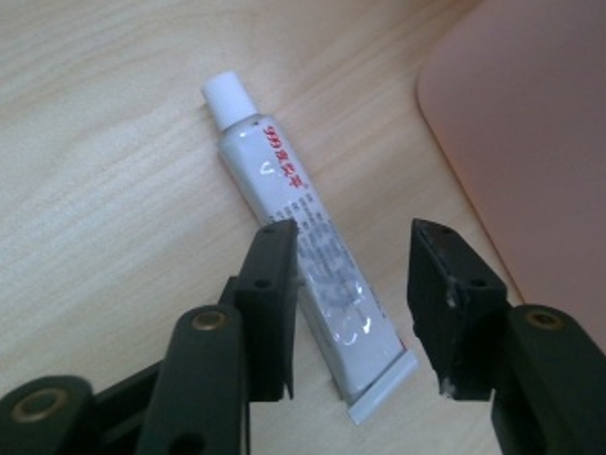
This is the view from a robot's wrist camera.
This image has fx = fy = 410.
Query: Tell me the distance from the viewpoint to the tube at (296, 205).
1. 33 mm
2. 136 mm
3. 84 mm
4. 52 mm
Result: 2
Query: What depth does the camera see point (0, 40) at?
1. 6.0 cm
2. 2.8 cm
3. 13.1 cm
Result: 3
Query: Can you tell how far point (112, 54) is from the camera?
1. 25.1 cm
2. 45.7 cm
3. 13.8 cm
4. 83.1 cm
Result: 3
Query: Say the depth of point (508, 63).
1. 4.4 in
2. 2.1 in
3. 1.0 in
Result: 1
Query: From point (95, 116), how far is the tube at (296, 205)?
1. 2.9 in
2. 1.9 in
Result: 1
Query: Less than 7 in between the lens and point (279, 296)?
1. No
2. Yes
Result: 2
